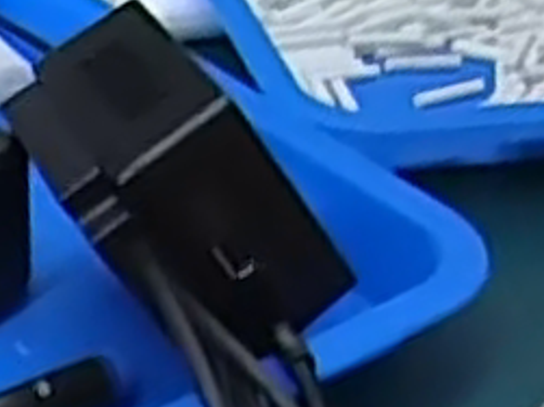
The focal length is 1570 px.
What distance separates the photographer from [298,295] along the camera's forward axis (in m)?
0.404

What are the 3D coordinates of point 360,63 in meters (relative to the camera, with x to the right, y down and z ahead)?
(0.034, -0.053, 0.593)

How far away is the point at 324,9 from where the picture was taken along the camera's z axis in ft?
2.015

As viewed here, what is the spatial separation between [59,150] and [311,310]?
76 mm

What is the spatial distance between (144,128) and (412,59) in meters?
0.234

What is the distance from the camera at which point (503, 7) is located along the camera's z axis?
63.1 cm

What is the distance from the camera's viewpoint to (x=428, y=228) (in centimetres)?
44.3

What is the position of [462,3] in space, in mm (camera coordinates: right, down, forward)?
(77, -81, 633)

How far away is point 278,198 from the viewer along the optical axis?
395mm

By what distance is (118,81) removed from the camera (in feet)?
1.324

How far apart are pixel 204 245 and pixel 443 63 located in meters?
0.231

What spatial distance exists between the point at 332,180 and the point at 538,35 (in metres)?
0.177

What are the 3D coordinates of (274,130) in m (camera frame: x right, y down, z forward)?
(0.001, -0.022, 0.486)

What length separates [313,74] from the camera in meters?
0.584

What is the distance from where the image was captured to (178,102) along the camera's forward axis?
1.257ft

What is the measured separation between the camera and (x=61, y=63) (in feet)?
1.389
